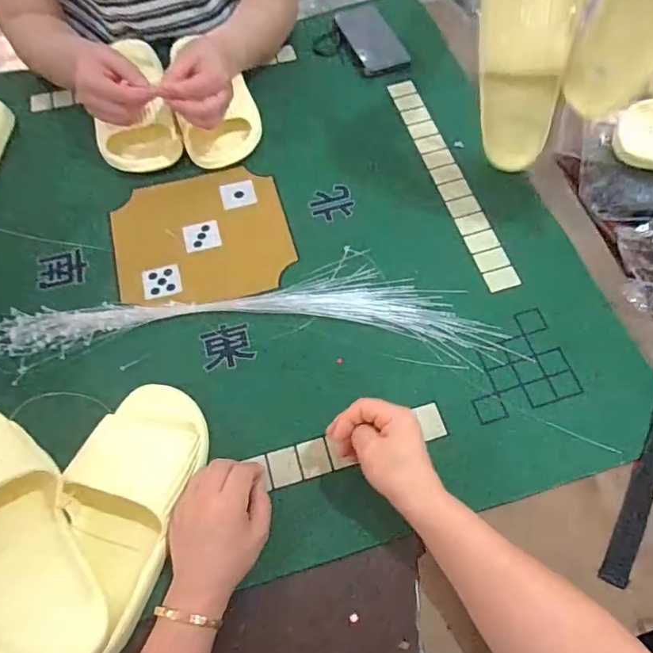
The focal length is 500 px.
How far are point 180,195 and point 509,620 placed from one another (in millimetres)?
654

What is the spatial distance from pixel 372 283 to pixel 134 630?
43.0 centimetres

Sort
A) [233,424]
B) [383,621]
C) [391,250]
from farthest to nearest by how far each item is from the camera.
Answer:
[391,250] > [233,424] > [383,621]

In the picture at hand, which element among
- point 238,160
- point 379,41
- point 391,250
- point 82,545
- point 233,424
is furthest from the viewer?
point 379,41

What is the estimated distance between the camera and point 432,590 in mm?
409

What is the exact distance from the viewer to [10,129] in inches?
34.27

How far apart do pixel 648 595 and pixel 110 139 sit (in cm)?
85.1

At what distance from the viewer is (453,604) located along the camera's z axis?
15.68 inches

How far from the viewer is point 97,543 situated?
45.3 cm

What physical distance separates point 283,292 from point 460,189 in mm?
273

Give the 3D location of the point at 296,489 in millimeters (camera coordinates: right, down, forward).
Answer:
(-29, 162, 480)

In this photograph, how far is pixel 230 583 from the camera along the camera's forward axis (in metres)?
0.413

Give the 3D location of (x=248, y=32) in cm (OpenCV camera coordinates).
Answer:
(-10.0, -39.9, 79.5)

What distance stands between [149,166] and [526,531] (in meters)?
0.696

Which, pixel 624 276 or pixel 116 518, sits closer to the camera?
pixel 116 518

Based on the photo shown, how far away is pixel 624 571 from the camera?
38.7 centimetres

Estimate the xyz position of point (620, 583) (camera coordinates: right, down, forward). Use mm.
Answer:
(262, 227, 382)

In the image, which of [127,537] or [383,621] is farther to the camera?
[127,537]

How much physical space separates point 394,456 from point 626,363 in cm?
28.4

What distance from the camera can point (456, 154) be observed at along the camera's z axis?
71.2 centimetres

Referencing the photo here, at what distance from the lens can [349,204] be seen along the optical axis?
0.699 meters

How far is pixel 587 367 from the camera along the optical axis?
0.498 m

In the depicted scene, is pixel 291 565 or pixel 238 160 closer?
pixel 291 565
